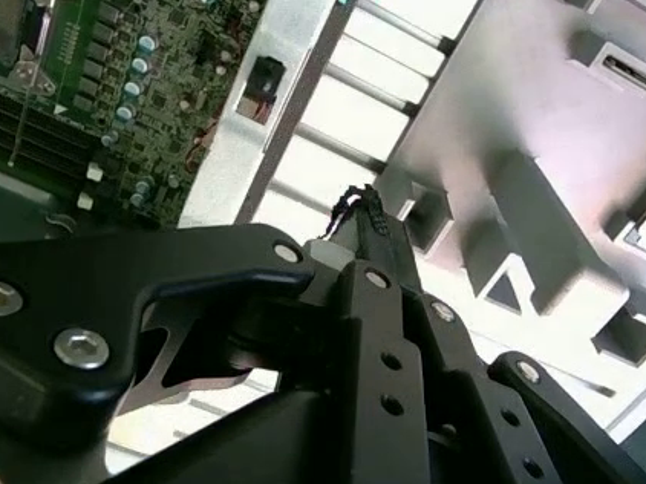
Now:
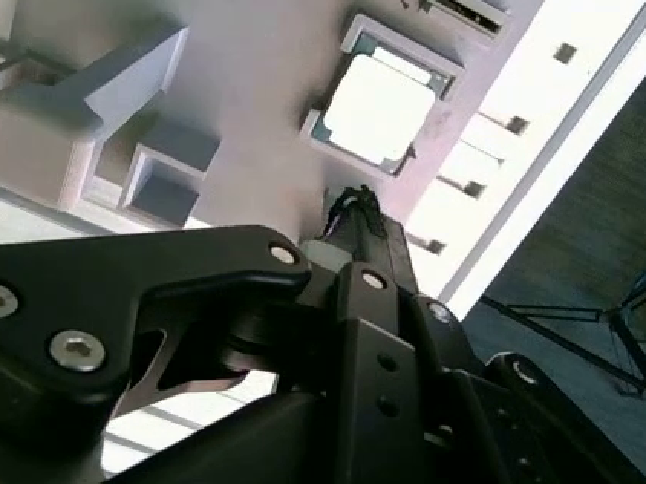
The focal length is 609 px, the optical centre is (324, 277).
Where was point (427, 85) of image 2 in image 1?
out of view
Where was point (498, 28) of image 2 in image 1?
out of view
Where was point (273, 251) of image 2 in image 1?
on the gripper
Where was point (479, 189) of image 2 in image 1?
out of view
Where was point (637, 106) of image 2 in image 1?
out of view
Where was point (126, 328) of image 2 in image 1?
on the gripper
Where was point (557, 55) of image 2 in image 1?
out of view
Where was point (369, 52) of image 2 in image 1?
out of view
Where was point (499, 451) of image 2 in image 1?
on the gripper
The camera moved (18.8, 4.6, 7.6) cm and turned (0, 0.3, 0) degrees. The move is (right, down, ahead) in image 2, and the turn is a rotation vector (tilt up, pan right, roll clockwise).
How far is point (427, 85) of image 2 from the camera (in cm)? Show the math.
Same point in image 1: out of view, so can't triangulate
Estimated depth ≈ 28.2 cm
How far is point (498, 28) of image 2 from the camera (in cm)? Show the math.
Same point in image 1: out of view, so can't triangulate
Estimated depth ≈ 25.8 cm
